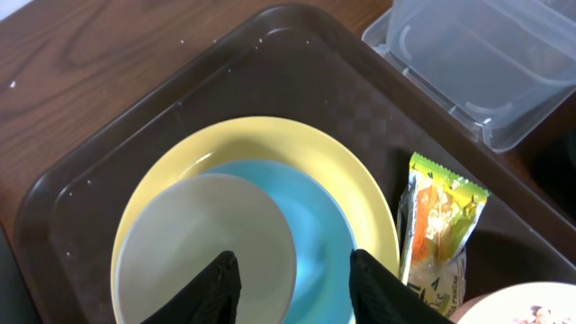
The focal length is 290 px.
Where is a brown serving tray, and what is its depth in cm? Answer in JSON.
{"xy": [309, 76], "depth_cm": 24.0}
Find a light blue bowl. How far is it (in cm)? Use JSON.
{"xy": [322, 235], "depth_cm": 17.1}
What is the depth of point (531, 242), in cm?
18.4
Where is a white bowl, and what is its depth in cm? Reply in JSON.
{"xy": [212, 215], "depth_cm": 13.2}
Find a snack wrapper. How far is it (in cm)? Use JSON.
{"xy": [443, 202], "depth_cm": 18.6}
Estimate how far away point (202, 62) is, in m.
0.243
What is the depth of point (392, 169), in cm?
20.9
